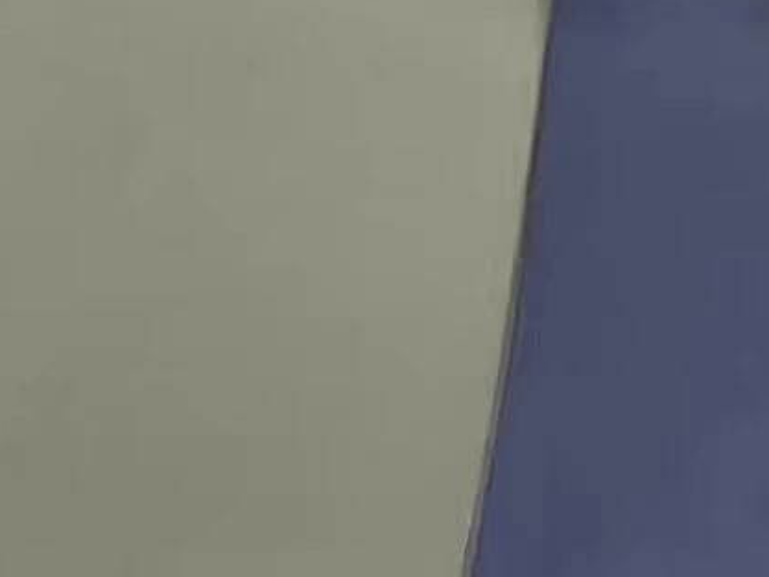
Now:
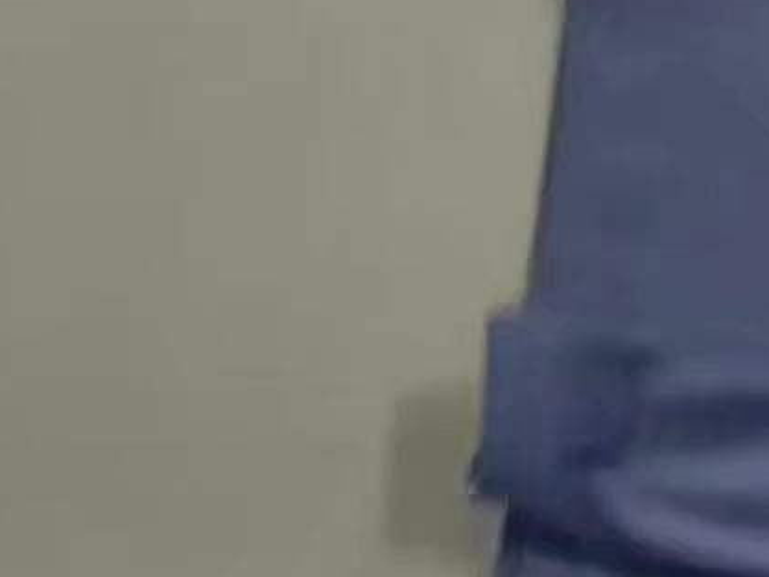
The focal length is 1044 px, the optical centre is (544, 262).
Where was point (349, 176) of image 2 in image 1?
[387, 128]
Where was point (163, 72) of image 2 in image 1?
[251, 67]
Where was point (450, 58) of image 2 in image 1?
[455, 52]
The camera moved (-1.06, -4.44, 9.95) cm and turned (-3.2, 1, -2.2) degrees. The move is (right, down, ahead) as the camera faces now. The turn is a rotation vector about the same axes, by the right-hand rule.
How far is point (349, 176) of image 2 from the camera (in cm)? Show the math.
Same point in image 1: (387, 128)
Lens distortion: small
Corrected for the turn = (387, 128) rotated by (3.2, -1, 2.2) degrees = (373, 61)
Parallax in y = 61 - 176 = -115 px
Pixels from centre = 61 - 262 = -201 px
Depth = (focal length × move down - pixels from centre × move ahead) / parallax = (1044 × (-4.44) - (-201) × 9.95) / (-115) = (-4635.36 - (-1999.95)) / (-115) = -2635.41 / (-115) = 22.9 cm
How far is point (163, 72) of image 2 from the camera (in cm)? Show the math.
Same point in image 1: (251, 67)
Lens distortion: too large to triangulate
Depth by eye ≈ 24.5 cm
